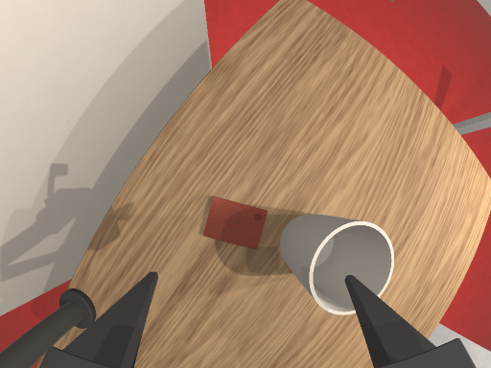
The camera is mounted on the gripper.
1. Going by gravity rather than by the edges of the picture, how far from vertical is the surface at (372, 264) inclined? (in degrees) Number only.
0
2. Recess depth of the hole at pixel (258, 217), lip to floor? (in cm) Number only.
0.7
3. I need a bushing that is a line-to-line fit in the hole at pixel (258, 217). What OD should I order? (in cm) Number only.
1.4
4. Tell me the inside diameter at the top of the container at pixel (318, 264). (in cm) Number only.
10.8
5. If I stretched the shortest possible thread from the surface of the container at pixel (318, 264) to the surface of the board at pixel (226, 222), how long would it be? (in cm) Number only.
3.8
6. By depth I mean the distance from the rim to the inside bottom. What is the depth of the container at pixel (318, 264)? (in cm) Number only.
18.0
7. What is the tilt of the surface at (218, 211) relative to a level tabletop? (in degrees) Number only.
0
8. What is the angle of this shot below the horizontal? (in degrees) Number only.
85
